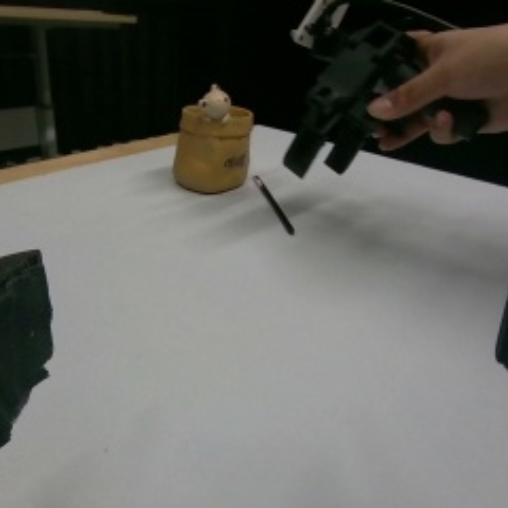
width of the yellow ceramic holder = 74 mm
